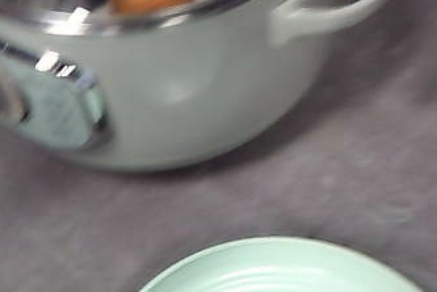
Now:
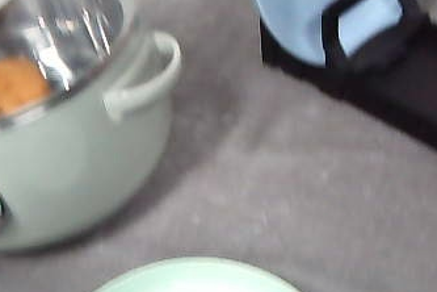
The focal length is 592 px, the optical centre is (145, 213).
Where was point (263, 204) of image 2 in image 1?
[419, 183]
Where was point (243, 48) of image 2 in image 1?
out of view
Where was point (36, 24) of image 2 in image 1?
out of view
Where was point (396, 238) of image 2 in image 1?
out of view
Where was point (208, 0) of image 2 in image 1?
out of view
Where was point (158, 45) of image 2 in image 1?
out of view
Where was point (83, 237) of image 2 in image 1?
[184, 167]
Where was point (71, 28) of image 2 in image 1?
out of view
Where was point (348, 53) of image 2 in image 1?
out of view
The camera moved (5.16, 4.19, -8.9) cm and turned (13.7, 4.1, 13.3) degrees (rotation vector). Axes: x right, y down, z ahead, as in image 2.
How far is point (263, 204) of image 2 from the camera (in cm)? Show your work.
Same point in image 1: (419, 183)
Lens distortion: small
Without the rotation = (419, 183) rotated by (-13.7, -4.1, -13.3) degrees = (373, 267)
Disparity in x = 373 - 263 = 110 px
Pixels from centre = 373 - 145 = 228 px
Depth = (focal length × move right - pixels from centre × move ahead) / disparity = (592 × 5.16 - 228 × (-8.9)) / 110 = (3054.72 - (-2029.2)) / 110 = 5083.92 / 110 = 46.2 cm
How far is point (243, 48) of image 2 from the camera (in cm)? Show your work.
Same point in image 1: out of view, so can't triangulate
Depth by eye ≈ 60.1 cm
